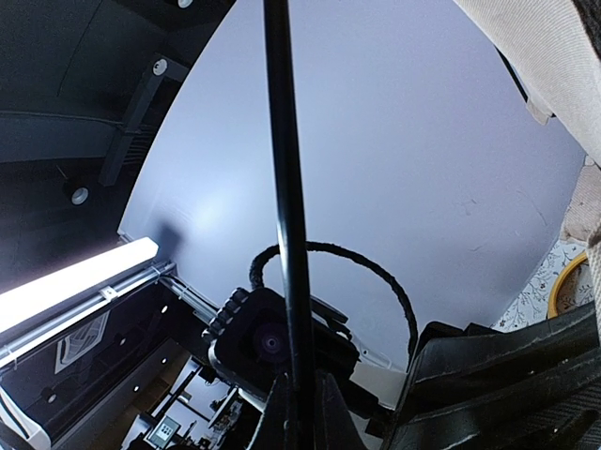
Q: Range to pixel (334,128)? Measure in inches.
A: about 26.2 inches
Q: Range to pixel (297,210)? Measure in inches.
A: about 2.6 inches
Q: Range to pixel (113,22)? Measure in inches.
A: about 78.6 inches
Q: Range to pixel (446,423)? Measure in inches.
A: about 2.7 inches
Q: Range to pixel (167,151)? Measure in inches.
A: about 29.1 inches
